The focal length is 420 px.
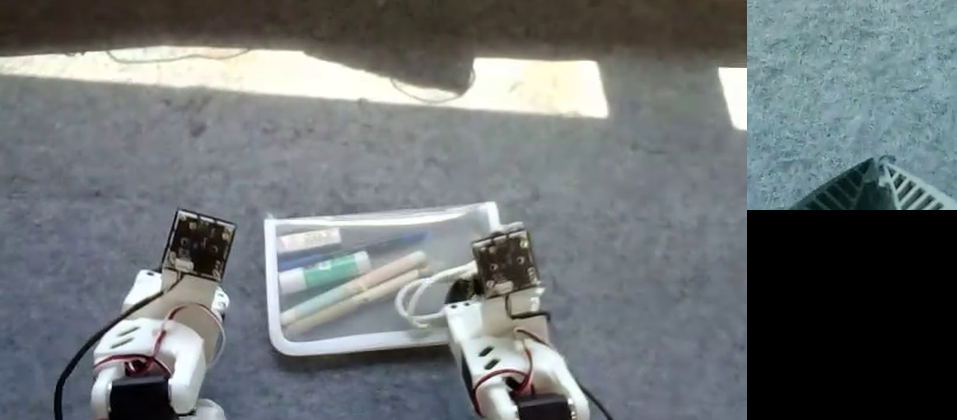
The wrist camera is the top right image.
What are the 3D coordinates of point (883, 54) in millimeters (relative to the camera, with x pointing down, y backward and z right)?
(-24, -199, 15)

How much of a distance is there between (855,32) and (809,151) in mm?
62

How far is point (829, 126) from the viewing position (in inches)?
7.87

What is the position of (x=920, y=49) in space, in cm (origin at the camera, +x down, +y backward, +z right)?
(-2.6, -19.3, 3.1)

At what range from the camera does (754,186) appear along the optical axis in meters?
0.21

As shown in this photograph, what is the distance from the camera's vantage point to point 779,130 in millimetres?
210

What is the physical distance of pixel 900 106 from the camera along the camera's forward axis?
18.8cm

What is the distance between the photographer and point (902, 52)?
0.20 m

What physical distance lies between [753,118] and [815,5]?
0.218ft

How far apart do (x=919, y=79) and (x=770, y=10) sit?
0.312 feet

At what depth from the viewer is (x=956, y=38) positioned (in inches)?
7.36

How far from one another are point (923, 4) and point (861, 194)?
115mm

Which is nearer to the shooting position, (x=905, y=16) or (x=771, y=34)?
(x=905, y=16)

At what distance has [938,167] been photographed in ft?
0.57

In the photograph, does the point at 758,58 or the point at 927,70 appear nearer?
the point at 927,70

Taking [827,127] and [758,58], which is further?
[758,58]

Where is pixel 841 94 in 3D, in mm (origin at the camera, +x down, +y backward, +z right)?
(-5, -202, -5)

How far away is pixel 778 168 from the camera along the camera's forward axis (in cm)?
20.4

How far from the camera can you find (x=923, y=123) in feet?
0.60

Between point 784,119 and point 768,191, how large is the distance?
0.114 feet
